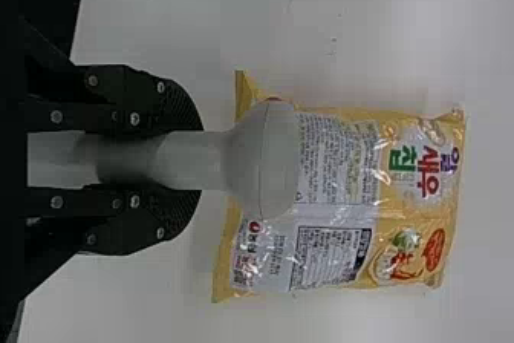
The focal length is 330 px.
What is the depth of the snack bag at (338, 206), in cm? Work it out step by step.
Real span ~ 15.1 cm
Edge pixels: (337, 285), (341, 109)
Apparent span = sqrt((341 - 337)**2 + (285 - 109)**2) = 176 px
Depth = focal length * real span / apparent span = 330 * 15.1 / 176 = 28.3 cm
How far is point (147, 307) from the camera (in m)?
0.285
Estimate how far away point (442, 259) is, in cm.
32.9
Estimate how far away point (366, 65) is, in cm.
33.9
